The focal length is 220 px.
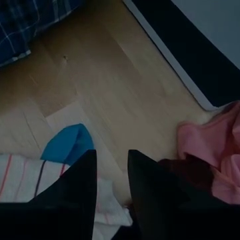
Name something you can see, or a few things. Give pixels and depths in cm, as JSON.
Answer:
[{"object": "striped sock", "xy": [13, 177], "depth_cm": 20.3}]

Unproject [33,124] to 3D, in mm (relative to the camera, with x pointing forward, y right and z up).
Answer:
(236, -98, -5)

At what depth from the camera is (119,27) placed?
0.300m

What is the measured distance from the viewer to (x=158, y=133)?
0.261m

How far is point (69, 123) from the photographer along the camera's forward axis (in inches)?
9.62

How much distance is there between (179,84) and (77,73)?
131 mm

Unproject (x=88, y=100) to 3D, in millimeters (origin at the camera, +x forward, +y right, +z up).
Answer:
(257, -38, 24)

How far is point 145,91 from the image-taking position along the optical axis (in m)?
0.276

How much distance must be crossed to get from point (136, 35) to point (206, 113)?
137 millimetres

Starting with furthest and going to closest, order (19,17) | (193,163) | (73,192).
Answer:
(193,163)
(19,17)
(73,192)

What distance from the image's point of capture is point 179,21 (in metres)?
0.228

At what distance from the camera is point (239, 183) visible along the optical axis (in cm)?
21.7

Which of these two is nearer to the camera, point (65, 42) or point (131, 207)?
point (131, 207)

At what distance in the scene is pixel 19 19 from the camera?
0.632ft

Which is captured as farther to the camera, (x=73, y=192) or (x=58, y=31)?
(x=58, y=31)

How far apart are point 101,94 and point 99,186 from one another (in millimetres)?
108

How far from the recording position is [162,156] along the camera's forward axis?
0.254 m

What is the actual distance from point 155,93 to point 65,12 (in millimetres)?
143
